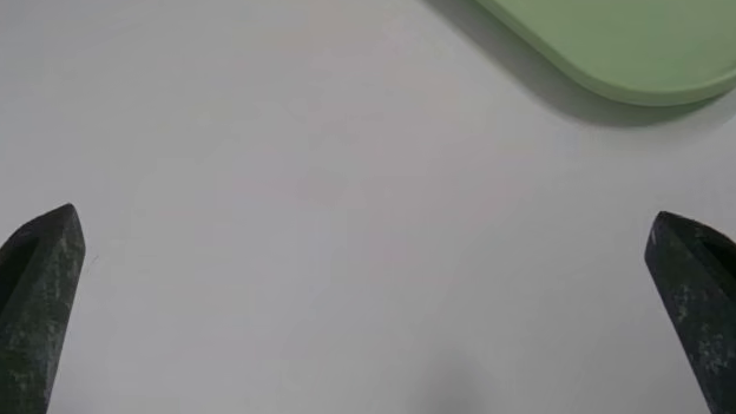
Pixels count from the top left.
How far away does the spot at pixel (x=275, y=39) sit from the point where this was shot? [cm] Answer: 25.8cm or so.
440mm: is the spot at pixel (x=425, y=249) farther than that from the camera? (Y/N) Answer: N
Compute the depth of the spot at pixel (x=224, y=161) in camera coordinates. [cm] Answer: It's 24.2cm away.
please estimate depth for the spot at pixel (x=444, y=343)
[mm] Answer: It's 204mm away.
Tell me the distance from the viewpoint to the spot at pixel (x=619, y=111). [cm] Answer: 22.3cm, roughly.
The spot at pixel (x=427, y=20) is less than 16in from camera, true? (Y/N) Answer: Y
